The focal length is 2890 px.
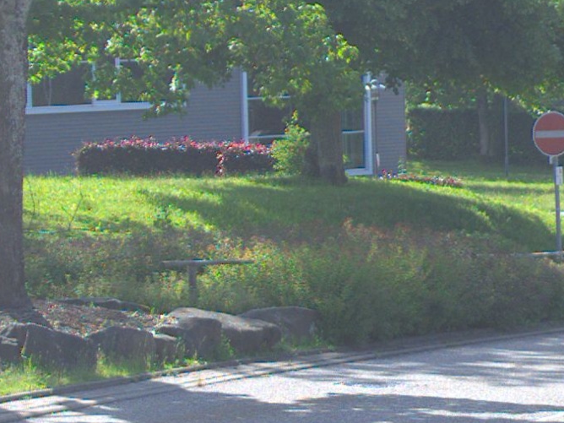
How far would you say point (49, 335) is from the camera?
25027 mm

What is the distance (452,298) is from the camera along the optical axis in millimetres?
31992

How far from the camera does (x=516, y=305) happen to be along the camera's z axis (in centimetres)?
3374

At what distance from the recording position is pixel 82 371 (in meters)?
24.8

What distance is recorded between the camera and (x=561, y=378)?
26882mm

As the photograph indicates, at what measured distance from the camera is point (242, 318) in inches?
1088

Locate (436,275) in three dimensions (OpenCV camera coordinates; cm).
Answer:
(170, 70, 3185)

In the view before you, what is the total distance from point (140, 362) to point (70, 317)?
1.31m

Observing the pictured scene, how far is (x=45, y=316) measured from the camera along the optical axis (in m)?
26.1

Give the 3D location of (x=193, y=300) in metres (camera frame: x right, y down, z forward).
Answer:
(-0.91, 0.93, 30.09)

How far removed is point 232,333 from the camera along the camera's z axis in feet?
88.9

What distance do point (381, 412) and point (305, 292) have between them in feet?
25.4

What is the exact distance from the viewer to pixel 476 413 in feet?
74.5

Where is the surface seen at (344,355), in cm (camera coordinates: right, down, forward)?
(62, 143, 2896)

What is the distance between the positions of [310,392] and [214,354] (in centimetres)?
232

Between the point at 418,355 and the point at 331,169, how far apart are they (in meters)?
31.7
